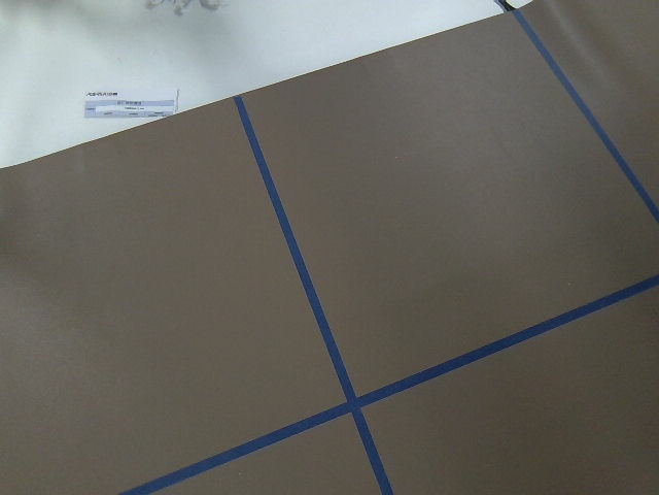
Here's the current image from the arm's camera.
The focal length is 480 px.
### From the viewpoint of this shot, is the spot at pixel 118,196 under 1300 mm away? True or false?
true

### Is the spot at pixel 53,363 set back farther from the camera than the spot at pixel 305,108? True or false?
false

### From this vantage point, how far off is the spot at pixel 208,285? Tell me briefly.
Depth: 523 mm.

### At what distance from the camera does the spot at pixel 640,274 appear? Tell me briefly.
Depth: 521 mm.

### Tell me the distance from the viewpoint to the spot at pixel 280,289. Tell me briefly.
Around 521 mm.

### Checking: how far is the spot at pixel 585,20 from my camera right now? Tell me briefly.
I'd say 650 mm.

